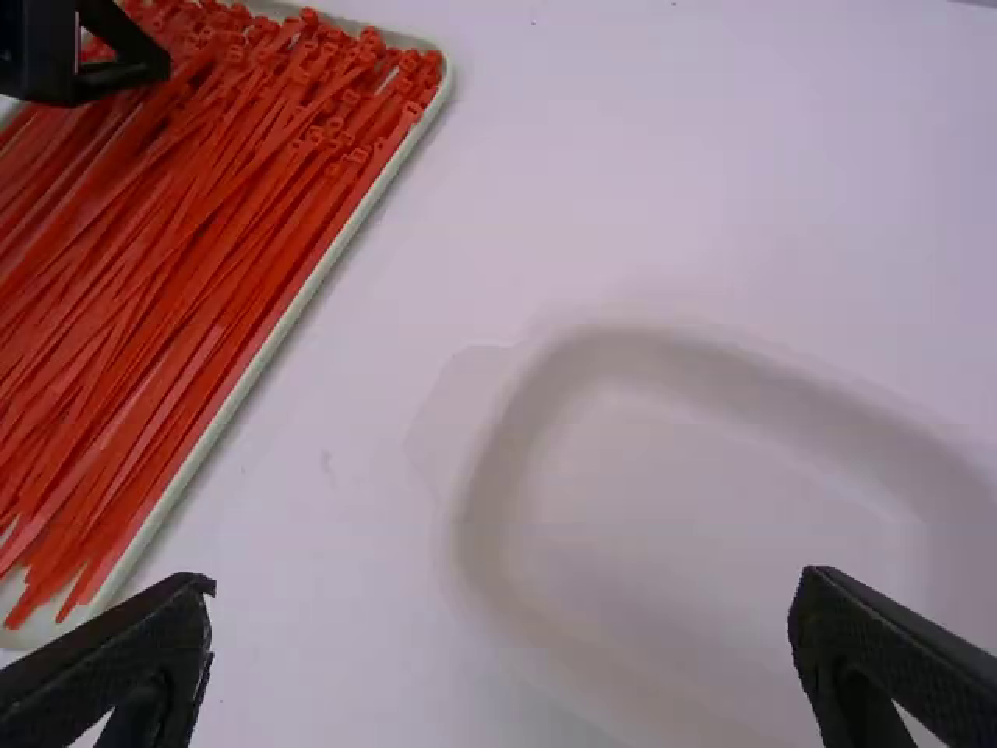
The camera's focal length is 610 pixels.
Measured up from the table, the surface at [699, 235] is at 0.0 inches.
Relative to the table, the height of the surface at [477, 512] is 1.0 inches.
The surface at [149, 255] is 0.7 inches above the table.
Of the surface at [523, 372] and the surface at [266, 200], the surface at [266, 200] is lower.
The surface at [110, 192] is 0.7 inches above the table.
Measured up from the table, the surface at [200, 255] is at 0.6 inches.
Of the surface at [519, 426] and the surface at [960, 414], the surface at [960, 414] is lower.
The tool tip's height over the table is 6.4 inches.
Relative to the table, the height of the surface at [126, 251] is 0.7 inches.
